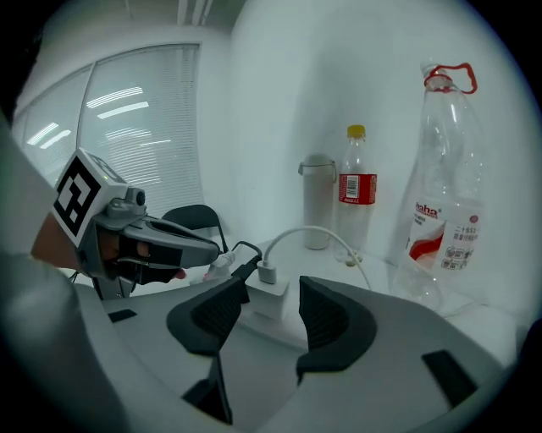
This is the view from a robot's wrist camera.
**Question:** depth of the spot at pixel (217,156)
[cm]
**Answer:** 93.6cm

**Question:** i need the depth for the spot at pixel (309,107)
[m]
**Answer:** 0.260m

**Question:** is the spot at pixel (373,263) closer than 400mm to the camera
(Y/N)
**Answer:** Y

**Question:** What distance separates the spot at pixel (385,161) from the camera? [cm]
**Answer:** 17.0cm

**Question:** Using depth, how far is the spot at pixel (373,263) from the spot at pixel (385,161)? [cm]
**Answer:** 19.1cm

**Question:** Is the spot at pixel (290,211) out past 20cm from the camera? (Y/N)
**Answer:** Y

